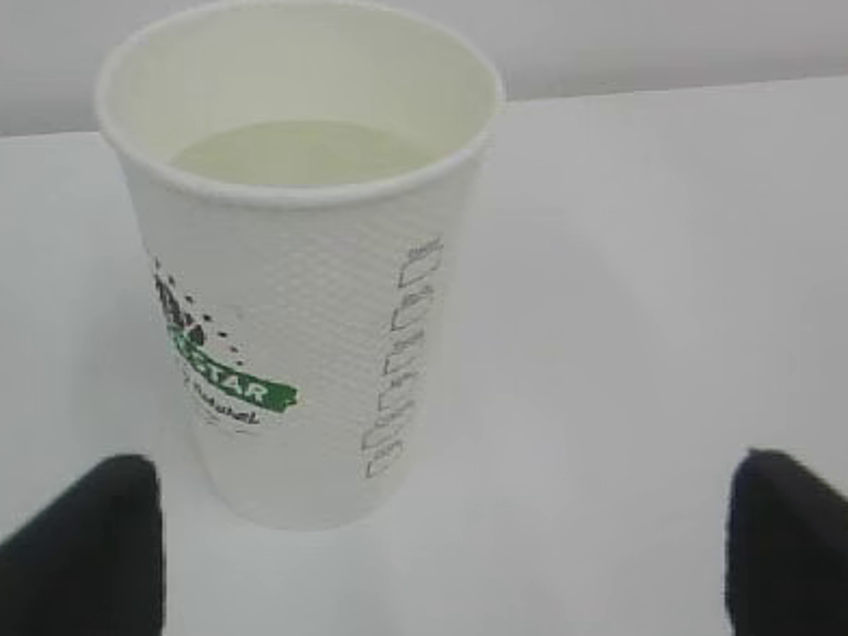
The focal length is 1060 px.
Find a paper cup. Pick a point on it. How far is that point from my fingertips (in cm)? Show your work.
Where the fingertips would meet: pixel (446, 532), depth ~ 12.0 cm
Paper cup: pixel (301, 256), depth ~ 20.6 cm
Ahead = object depth - fingertip depth = 20.6 - 12.0 = 8.6 cm
Right of the fingertips ~ -2.6 cm
Down from the fingertips ~ -3.1 cm
Straight-line distance = sqrt(ahead**2 + right**2 + down**2) = sqrt(8.6**2 + (-2.6)**2 + (-3.1)**2) = 9.5 cm
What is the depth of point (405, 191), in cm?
20.4
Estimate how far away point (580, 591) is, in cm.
27.1
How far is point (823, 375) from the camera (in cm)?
34.1
